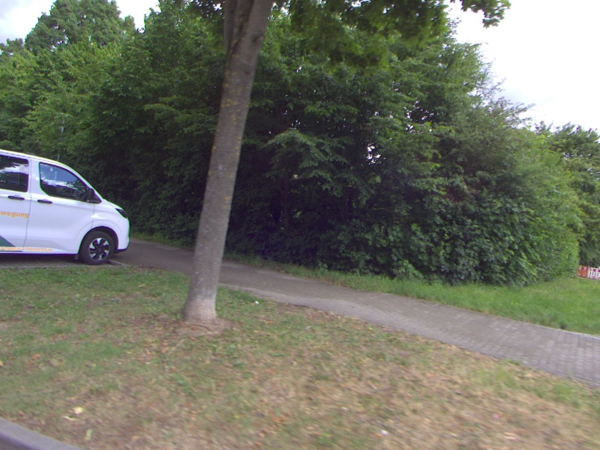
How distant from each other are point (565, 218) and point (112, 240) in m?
13.1

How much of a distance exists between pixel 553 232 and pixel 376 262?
5395 millimetres

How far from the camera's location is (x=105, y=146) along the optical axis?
53.8ft

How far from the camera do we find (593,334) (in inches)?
321

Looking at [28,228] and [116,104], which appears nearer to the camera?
[28,228]

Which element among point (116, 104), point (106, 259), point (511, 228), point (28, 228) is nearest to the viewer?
point (28, 228)

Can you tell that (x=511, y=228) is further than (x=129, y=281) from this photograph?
Yes

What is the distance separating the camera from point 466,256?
11.8 metres

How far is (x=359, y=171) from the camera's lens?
1329 cm

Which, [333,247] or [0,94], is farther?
[0,94]

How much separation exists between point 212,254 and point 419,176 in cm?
780

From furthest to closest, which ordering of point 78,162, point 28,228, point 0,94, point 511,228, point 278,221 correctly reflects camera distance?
point 0,94, point 78,162, point 278,221, point 511,228, point 28,228

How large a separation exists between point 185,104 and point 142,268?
5.87 m

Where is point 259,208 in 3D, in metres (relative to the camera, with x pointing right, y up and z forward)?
(-1.16, 0.45, 13.15)

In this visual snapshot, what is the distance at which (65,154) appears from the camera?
65.2 feet

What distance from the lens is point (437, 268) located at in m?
12.0

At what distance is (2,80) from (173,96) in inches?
742

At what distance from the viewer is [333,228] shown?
14647 mm

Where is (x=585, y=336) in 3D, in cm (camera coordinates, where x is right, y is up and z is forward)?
(492, -186, 760)

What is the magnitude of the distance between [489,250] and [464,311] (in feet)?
13.3

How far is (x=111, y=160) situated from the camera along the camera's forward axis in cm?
1864

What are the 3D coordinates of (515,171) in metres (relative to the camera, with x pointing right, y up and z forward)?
(5.53, 1.33, 11.39)

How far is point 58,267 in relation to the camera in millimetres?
8333
